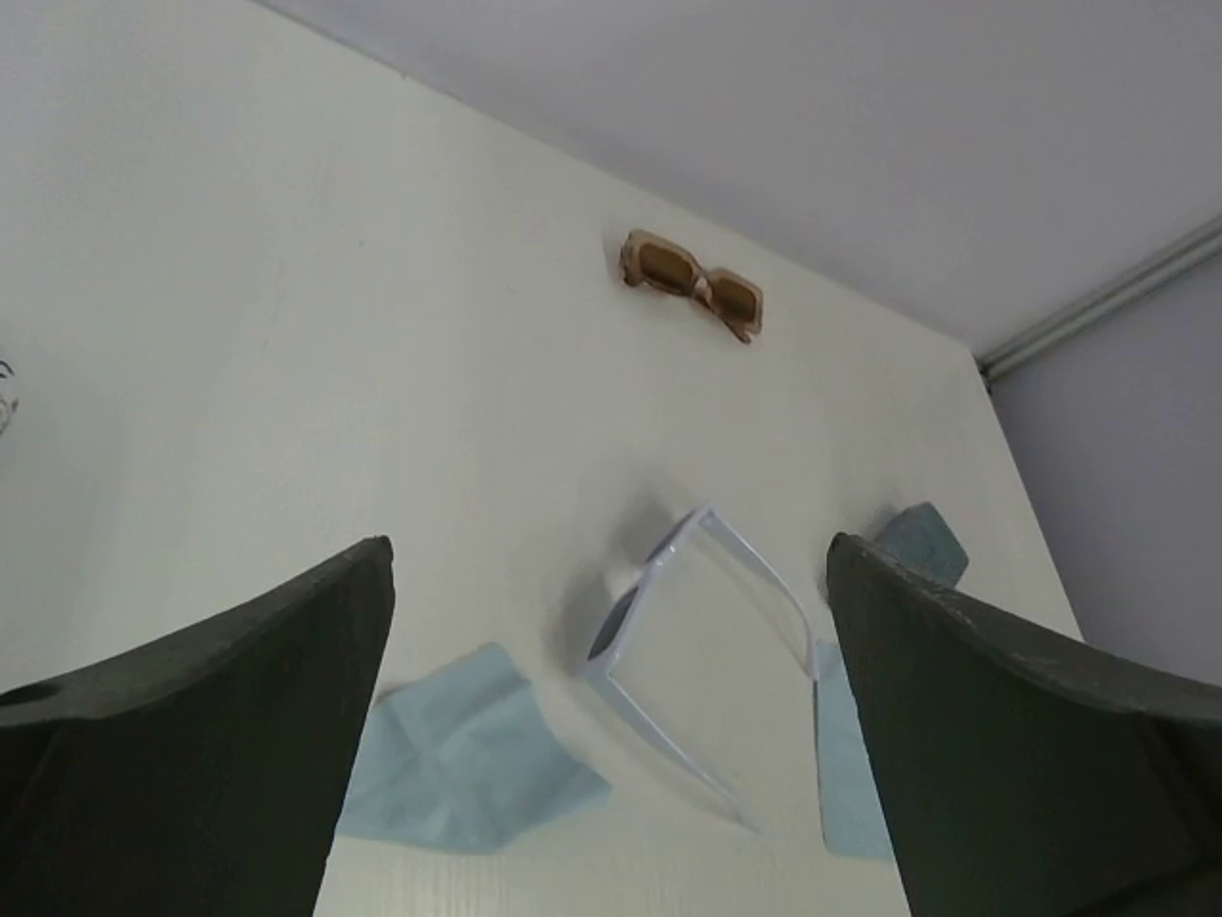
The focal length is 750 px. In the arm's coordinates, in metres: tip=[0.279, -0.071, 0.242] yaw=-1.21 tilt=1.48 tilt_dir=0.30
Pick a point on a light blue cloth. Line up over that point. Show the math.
Light blue cloth: at (464, 768)
Going straight down, the gripper lands at: (301, 754)
Gap right in the picture ≈ 0.074 m
Gap up in the picture ≈ 0.002 m
Picture right, in the arm's axes = (cos(yaw), sin(yaw)) = (cos(-1.21), sin(-1.21)) = (0.353, -0.936)
Picture up, in the arm's axes = (-sin(yaw), cos(yaw)) = (0.936, 0.353)
Move = gap right × picture right + gap up × picture up = 0.074 × (0.353, -0.936) + 0.002 × (0.936, 0.353) = (0.028, -0.069) m
New position = tip + move = (0.279, -0.071) + (0.028, -0.069) = (0.307, -0.140) m
Length of the move = √(0.028² + (-0.069)²) = 0.074 m
Lined up before the move (within 0.02 m)? 0.074 ≥ 0.02, so no
